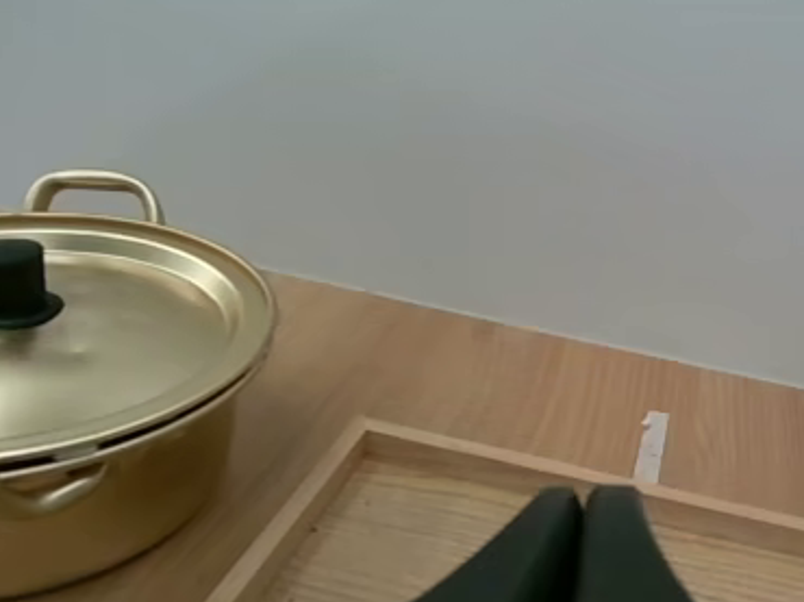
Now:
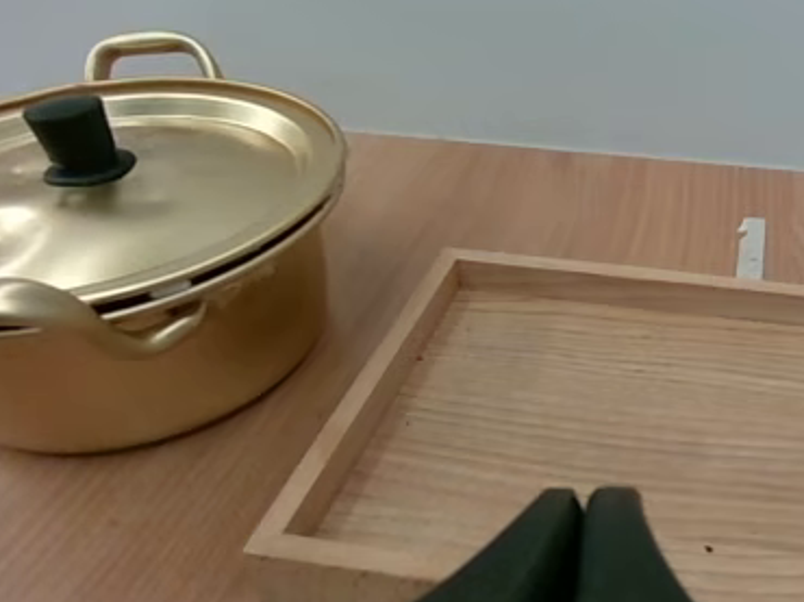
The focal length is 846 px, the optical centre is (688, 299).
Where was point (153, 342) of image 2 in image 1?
[43, 503]
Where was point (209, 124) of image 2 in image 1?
[143, 270]
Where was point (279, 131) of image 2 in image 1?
[213, 287]
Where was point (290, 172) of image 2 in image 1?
[217, 334]
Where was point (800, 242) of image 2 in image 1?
[699, 442]
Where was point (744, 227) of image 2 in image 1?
[648, 420]
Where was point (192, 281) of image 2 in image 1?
[100, 445]
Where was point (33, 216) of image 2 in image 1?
out of view
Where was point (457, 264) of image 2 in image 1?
[366, 434]
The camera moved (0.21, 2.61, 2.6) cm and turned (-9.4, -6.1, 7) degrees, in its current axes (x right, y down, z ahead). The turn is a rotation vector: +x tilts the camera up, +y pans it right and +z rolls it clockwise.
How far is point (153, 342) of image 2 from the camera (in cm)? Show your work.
In image 1: (43, 503)
Lens distortion: too large to triangulate
Estimated depth: about 25.0 cm
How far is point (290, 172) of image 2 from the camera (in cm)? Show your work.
In image 1: (217, 334)
Lens distortion: small
Corrected for the turn = (217, 334) rotated by (9.4, 6.1, -7) degrees = (327, 246)
Disparity in y = 246 - 172 = 74 px
Pixels from centre = 246 - 299 = -53 px
Depth = (focal length * move down - pixels from centre * move ahead) / disparity = (846 * 2.61 - (-53) * 2.6) / 74 = (2208.06 - (-137.8)) / 74 = 2345.86 / 74 = 31.7 cm
